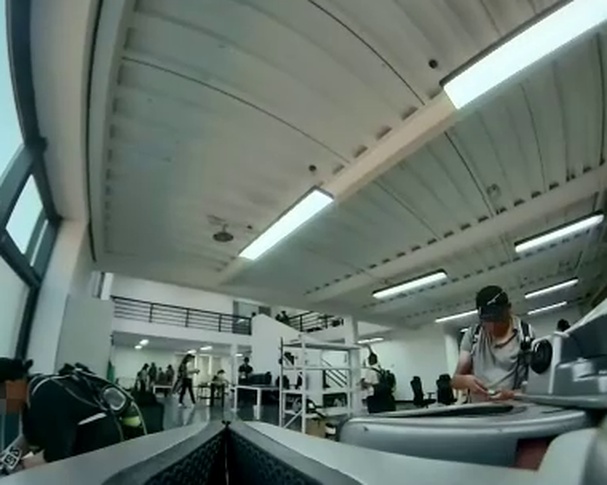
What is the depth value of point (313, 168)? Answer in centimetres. 212.3 centimetres
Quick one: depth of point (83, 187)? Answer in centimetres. 142.3 centimetres
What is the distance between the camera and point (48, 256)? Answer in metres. 1.336 metres
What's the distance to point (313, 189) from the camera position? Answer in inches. 72.1 inches
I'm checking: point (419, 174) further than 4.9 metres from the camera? no
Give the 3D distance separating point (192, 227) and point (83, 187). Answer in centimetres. 127.4 centimetres
